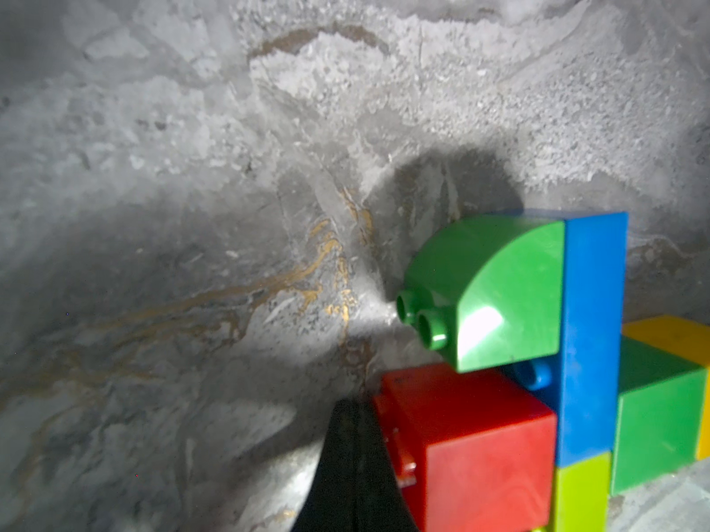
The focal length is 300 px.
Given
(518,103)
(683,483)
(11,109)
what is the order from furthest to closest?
1. (683,483)
2. (518,103)
3. (11,109)

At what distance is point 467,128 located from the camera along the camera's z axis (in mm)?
94

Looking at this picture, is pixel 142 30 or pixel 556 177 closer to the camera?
pixel 142 30

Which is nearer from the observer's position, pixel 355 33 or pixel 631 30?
pixel 355 33

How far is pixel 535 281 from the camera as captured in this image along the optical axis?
70 mm

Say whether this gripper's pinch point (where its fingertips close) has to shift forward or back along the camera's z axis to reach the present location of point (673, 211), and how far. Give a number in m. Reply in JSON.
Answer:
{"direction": "forward", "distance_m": 0.027}

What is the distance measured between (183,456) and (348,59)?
0.116 meters

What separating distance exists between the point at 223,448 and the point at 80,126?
0.289 ft

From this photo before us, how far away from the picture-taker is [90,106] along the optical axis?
69 mm

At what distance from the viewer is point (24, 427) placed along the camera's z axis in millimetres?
77

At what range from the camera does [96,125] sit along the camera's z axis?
0.229 feet

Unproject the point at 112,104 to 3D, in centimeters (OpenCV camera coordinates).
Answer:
(-5.8, -3.6, 7.0)

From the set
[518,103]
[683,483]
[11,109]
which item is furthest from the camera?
[683,483]

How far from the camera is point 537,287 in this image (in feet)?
0.230

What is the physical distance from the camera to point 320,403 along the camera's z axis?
3.82 inches

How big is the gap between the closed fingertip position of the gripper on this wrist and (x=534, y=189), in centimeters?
9.6

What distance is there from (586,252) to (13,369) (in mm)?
142

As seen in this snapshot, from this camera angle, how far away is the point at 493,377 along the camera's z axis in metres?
0.093

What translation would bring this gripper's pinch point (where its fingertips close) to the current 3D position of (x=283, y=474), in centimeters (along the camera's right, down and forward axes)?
(-2.4, 1.6, 0.0)

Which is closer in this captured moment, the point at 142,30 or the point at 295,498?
the point at 142,30

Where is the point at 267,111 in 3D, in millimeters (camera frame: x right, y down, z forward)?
(-23, -39, 78)

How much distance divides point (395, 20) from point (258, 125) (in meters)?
0.049

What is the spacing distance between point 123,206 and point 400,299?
75mm

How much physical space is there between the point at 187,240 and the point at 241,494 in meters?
0.075

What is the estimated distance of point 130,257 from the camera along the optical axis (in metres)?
0.076

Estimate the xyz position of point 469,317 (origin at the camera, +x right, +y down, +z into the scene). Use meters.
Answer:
(0.026, 0.011, 0.068)

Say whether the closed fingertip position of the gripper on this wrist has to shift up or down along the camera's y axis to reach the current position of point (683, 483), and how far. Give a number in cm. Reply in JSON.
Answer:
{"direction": "down", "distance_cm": 5.9}
